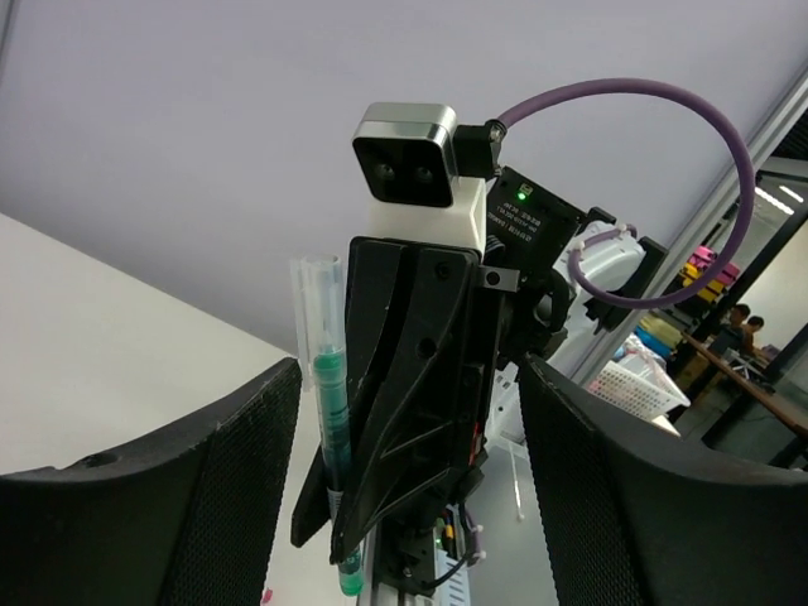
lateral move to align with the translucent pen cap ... 0.024 m to the left
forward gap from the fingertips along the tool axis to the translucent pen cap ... 0.012 m
